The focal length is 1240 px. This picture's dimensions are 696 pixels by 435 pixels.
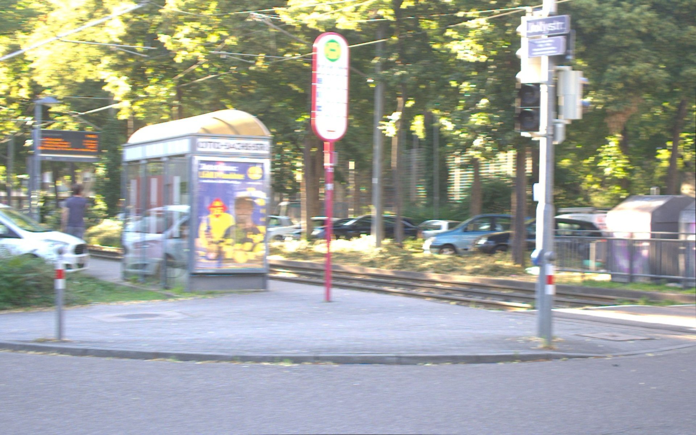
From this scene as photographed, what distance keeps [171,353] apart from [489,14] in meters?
18.6

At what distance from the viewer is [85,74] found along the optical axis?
54.8m

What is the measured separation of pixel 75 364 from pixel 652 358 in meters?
5.83

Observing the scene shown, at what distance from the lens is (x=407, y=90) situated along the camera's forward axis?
3765cm

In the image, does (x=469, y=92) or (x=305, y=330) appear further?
(x=469, y=92)

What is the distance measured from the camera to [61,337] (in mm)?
13515

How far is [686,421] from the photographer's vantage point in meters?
8.82

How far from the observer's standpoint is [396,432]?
8230mm

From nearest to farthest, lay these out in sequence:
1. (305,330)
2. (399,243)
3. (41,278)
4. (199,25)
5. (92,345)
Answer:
(92,345) → (305,330) → (41,278) → (399,243) → (199,25)

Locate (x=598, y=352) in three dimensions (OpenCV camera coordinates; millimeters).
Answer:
(2646, 1444, 12986)

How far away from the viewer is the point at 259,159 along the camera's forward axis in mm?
20328

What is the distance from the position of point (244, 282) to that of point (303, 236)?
23.4m

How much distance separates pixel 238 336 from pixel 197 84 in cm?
3519

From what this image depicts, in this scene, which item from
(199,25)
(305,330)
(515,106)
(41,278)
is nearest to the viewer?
(305,330)

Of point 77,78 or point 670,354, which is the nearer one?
point 670,354

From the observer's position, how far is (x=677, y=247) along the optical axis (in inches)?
940

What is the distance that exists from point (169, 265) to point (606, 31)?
1133 centimetres

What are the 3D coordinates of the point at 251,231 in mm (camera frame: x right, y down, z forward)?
(-1531, 304, 20268)

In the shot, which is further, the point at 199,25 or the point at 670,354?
the point at 199,25

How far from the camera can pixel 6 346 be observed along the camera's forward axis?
12810mm

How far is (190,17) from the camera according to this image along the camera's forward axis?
37.3 m

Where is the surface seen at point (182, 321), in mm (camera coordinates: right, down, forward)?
(-2094, 1382, 15930)

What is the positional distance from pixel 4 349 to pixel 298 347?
9.96 ft
